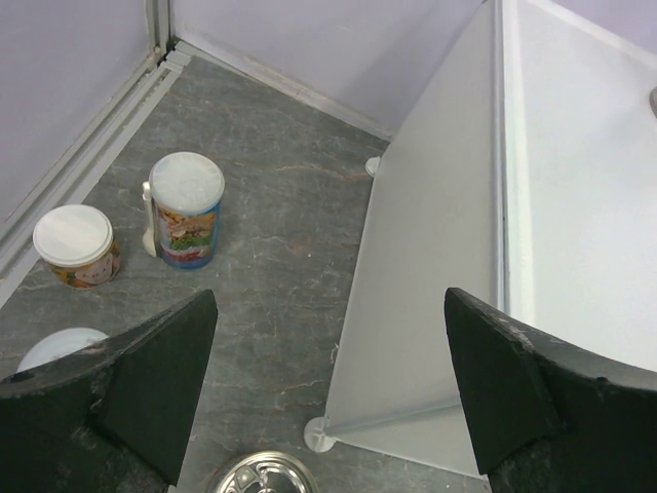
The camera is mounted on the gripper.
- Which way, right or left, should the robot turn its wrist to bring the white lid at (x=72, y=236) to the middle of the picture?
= left
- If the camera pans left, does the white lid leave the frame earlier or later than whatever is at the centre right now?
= later
